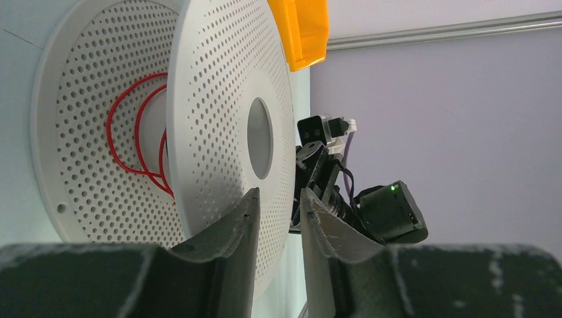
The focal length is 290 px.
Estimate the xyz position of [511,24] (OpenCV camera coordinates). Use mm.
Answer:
(599, -352, 739)

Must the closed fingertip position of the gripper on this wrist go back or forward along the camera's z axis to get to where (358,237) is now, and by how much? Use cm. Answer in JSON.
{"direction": "back", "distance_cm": 6.6}

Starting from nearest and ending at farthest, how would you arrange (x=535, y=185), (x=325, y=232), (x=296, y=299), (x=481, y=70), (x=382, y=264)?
1. (x=382, y=264)
2. (x=325, y=232)
3. (x=296, y=299)
4. (x=535, y=185)
5. (x=481, y=70)

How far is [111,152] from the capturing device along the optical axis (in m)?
0.148

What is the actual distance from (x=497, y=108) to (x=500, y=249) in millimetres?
920

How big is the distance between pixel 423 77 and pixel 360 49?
0.658ft

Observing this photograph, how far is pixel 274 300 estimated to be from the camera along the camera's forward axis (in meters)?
0.426

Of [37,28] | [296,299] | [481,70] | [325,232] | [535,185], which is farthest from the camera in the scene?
[481,70]

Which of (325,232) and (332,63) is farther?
(332,63)

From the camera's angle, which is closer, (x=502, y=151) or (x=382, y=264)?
(x=382, y=264)

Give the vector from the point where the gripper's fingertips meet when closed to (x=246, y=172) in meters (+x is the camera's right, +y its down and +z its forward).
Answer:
(-0.018, -0.012, 0.004)

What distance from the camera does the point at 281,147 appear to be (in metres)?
0.222

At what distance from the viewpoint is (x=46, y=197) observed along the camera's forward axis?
0.115m

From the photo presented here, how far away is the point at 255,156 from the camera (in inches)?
6.86

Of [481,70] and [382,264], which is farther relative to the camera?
[481,70]

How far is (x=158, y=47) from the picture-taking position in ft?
0.616

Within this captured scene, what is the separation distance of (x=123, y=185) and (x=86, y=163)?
0.026 metres

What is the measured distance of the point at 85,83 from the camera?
133 mm

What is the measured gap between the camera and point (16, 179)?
107 mm

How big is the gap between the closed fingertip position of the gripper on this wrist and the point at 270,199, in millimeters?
45

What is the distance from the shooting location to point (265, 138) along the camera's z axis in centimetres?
19.1

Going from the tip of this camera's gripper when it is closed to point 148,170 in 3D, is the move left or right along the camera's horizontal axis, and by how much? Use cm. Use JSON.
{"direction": "left", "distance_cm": 7.9}

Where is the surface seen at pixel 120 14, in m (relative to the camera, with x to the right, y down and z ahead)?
(-0.091, -0.081, 0.158)

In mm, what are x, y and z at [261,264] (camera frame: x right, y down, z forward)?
(-13, 65, 176)

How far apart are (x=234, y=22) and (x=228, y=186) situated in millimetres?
78

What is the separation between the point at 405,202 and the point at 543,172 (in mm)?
673

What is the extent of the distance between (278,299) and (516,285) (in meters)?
0.467
